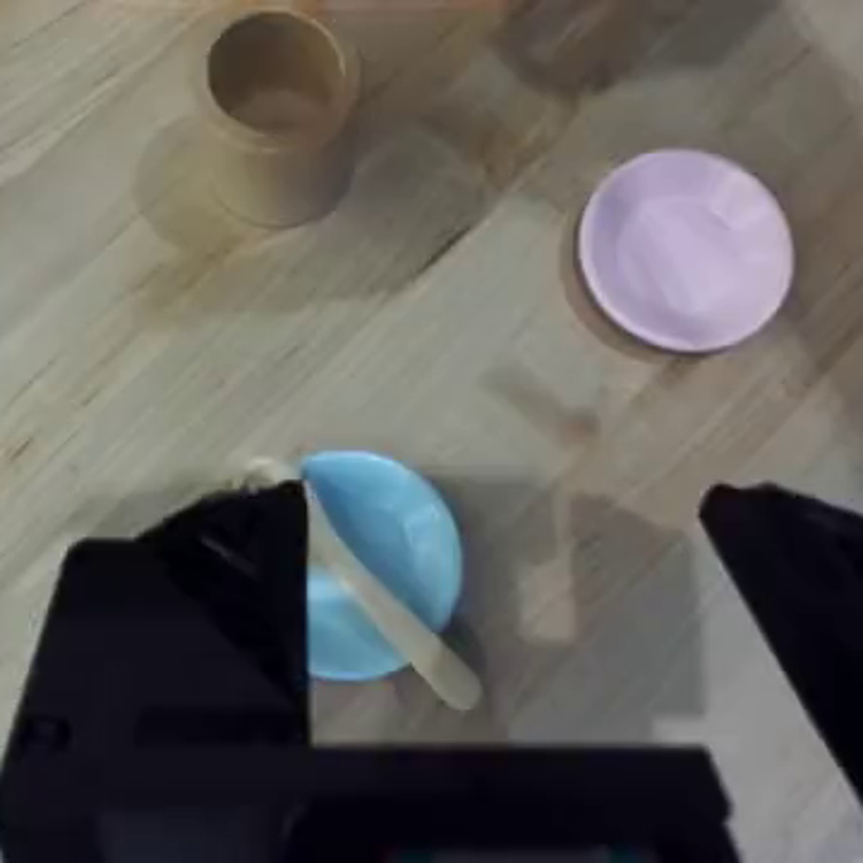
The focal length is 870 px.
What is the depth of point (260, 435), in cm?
32.1
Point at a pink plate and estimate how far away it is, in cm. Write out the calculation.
Pixel: (686, 252)
Edge pixels: (578, 251), (792, 251)
Size in the image = 792 - 578 = 214 px
True size: about 7.9 cm
Depth = focal length * true size / size in the image = 870 * 7.9 / 214 = 32.1 cm
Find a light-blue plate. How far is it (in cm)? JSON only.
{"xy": [389, 511], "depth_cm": 30.9}
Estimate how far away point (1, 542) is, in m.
0.312
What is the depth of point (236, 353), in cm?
32.7
